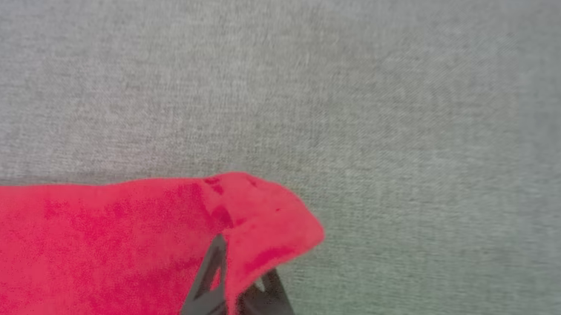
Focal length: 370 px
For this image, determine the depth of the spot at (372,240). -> 15.7 cm
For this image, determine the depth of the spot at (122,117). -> 17.1 cm
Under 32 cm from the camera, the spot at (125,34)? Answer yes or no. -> yes
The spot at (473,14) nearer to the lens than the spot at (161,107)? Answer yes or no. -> no
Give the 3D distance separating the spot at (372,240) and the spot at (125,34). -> 16.1 cm
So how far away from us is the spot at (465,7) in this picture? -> 20.6 cm
